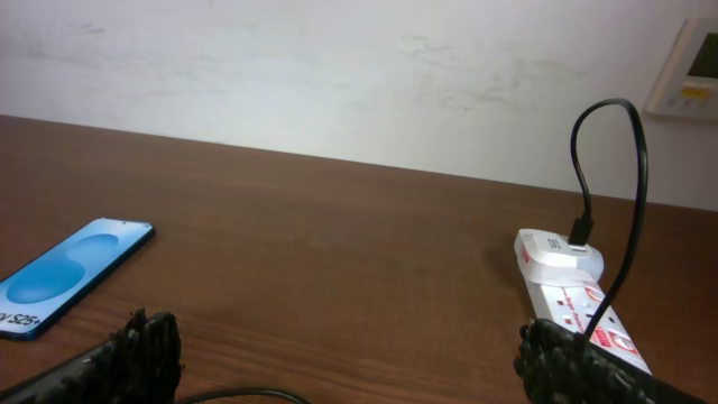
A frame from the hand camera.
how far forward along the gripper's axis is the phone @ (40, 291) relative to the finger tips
The phone @ (40, 291) is 178 millimetres ahead.
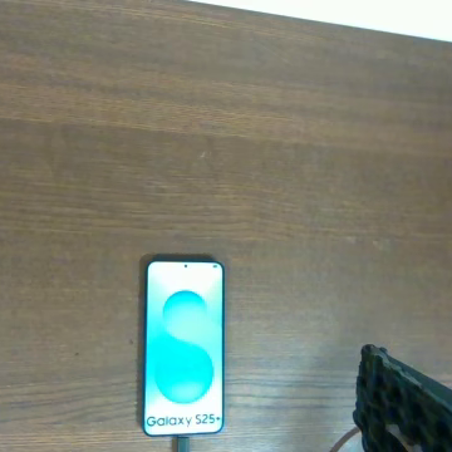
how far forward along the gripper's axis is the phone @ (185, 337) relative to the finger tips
The phone @ (185, 337) is 224 millimetres ahead.
